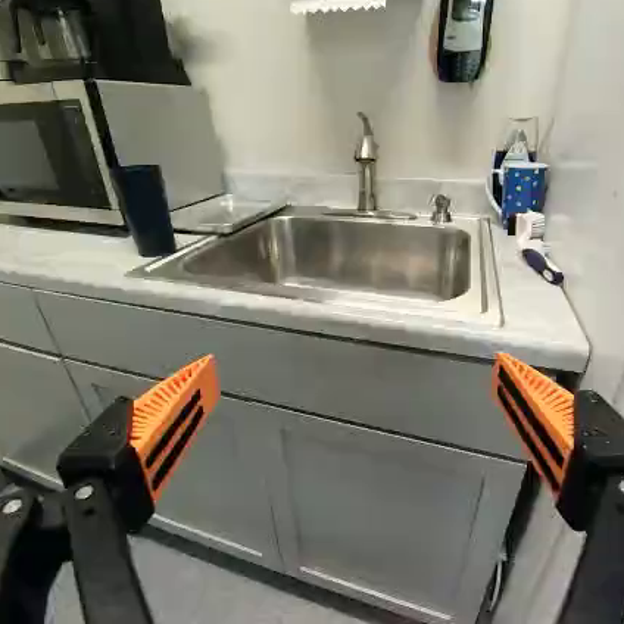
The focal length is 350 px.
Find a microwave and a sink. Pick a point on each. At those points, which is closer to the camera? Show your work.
Microwave: pixel (28, 153), depth ≈ 75.6 cm
Sink: pixel (339, 259), depth ≈ 93.5 cm
Depths: 75.6 < 93.5
Answer: microwave
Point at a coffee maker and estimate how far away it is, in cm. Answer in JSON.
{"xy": [109, 6], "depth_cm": 72.1}
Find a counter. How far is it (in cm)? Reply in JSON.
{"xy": [0, 250], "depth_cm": 72.1}
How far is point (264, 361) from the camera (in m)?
0.548
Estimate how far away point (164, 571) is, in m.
0.867
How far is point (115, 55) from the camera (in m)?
0.754
